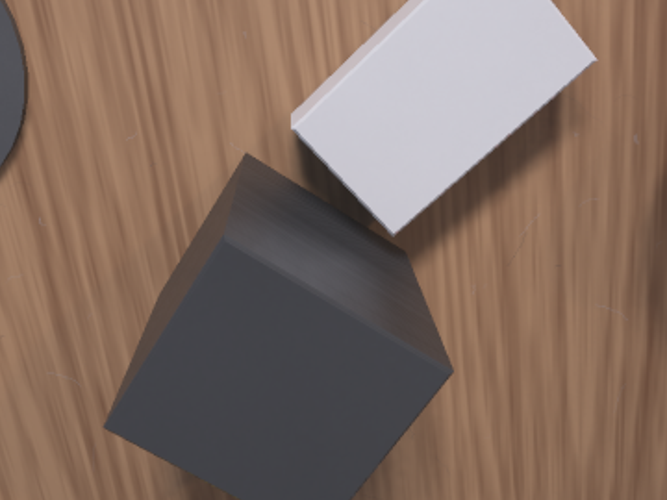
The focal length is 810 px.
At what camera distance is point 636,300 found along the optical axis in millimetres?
274

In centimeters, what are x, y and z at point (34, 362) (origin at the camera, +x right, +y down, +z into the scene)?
(-10.4, 3.9, 27.1)

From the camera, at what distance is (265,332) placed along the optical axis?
0.578ft

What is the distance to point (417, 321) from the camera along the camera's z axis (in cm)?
20.0

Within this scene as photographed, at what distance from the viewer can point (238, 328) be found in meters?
0.18

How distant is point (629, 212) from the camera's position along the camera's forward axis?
10.41 inches

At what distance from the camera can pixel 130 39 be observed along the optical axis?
0.24 meters

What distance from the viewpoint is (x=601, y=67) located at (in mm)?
250

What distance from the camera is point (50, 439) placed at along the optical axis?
0.28m
